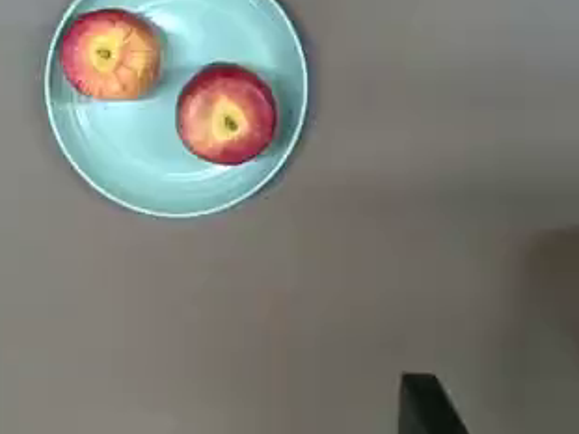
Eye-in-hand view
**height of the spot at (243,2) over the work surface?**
Its height is 1.6 centimeters.

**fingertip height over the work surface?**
I'd estimate 42.9 centimeters.

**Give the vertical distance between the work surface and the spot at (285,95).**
Its height is 1.6 centimeters.

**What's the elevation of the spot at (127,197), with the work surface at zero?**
Its height is 1.9 centimeters.

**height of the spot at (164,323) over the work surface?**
It's 0.0 centimeters up.

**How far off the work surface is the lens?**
It's 57.5 centimeters up.

